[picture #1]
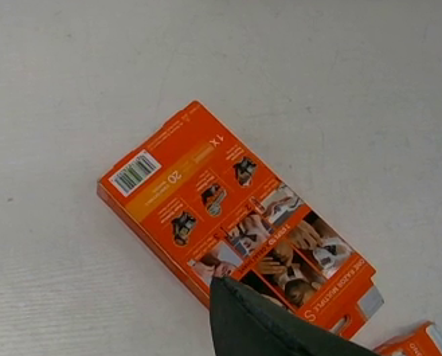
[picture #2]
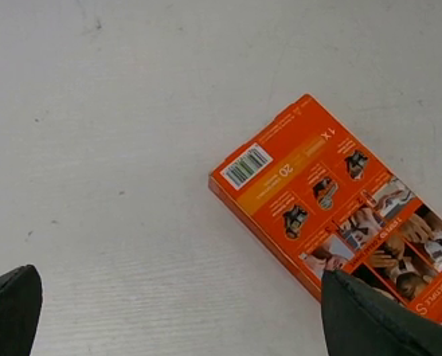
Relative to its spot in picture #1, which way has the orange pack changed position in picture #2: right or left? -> Right.
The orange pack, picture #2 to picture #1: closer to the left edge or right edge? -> Left edge.
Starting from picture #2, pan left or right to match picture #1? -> Right.
